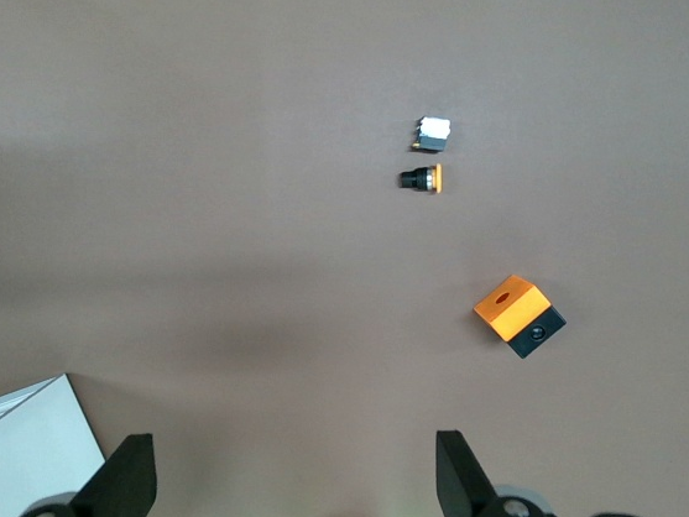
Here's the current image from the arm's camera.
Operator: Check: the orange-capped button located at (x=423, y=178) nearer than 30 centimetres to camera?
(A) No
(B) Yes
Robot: A
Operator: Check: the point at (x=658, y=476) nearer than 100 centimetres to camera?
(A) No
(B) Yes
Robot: B
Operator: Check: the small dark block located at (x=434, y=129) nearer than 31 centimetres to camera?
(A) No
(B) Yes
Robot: A
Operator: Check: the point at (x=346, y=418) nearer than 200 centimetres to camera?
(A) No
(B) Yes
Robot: B
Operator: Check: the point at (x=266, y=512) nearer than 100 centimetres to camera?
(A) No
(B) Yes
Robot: B
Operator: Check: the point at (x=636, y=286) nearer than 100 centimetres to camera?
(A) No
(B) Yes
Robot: B
